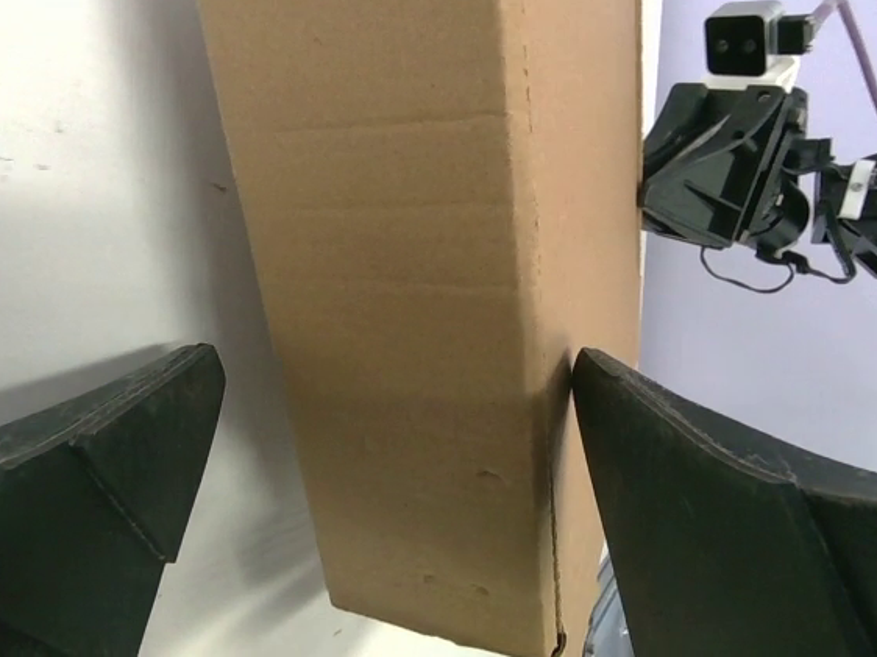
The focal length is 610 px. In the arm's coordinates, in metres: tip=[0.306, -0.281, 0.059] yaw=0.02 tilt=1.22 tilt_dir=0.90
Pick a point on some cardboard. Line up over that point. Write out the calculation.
Cardboard: at (426, 71)
Going straight down, the gripper lands at: (242, 336)
Error right in the picture ≈ -0.031 m (measured in the arm's xy plane; from this camera angle, the point appears right of the landing spot)
Error up in the picture ≈ 0.057 m
Picture right, in the arm's axes = (cos(yaw), sin(yaw)) = (cos(0.02), sin(0.02)) = (1.000, 0.020)
Picture up, in the arm's axes = (-sin(yaw), cos(yaw)) = (-0.020, 1.000)
Move = error right × picture right + error up × picture up = -0.031 × (1.000, 0.020) + 0.057 × (-0.020, 1.000) = (-0.032, 0.056) m
New position = tip + move = (0.306, -0.281) + (-0.032, 0.056) = (0.274, -0.225) m
Distance to move = √((-0.032)² + 0.056²) = 0.064 m
Lined up to begin with (within 0.02 m)? 0.064 ≥ 0.02, so no
